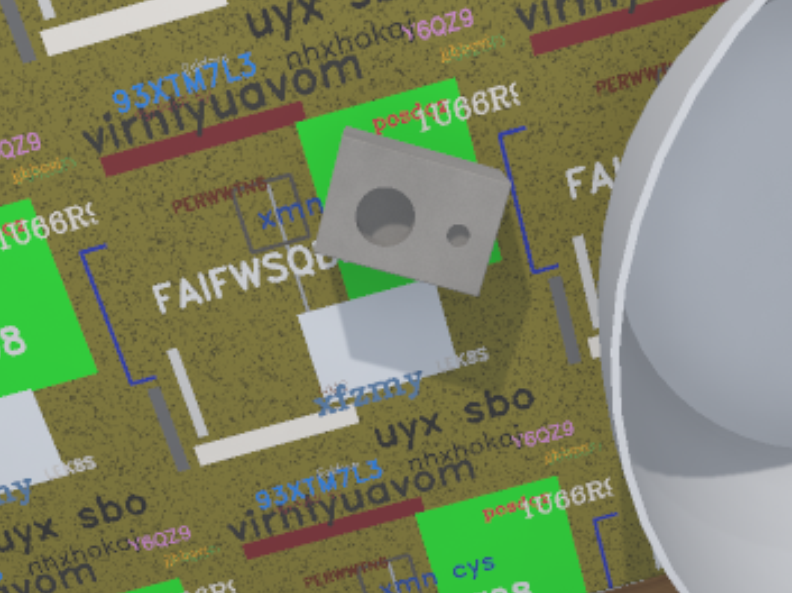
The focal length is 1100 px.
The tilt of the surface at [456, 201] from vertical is 90 deg.
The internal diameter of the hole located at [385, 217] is 0.022 metres.
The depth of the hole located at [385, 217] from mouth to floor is 0.013 metres.
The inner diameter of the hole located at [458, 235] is 0.008 metres.
